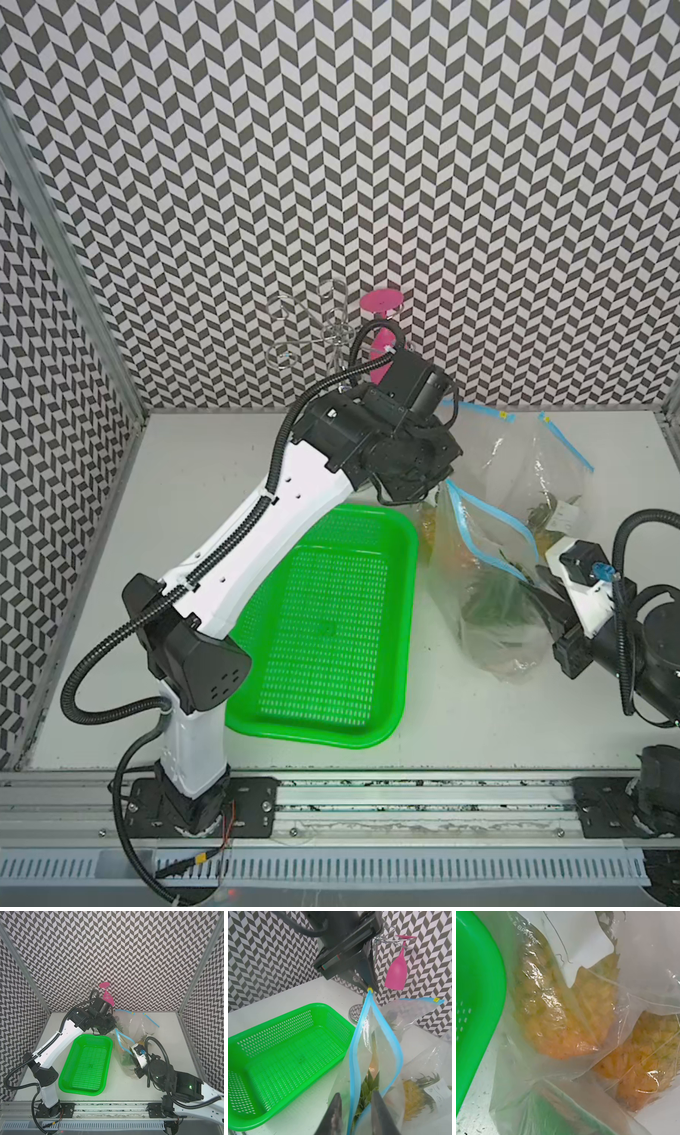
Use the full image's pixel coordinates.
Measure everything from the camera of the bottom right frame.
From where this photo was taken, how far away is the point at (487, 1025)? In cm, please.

Approx. 25.2 cm.

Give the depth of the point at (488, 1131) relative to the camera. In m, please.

Approx. 0.384 m.

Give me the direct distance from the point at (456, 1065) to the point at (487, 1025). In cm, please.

Approx. 3.5 cm.

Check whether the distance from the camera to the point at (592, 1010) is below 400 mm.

Yes.

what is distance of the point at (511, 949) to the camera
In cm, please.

Approx. 27.0 cm.

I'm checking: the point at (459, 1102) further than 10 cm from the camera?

Yes.

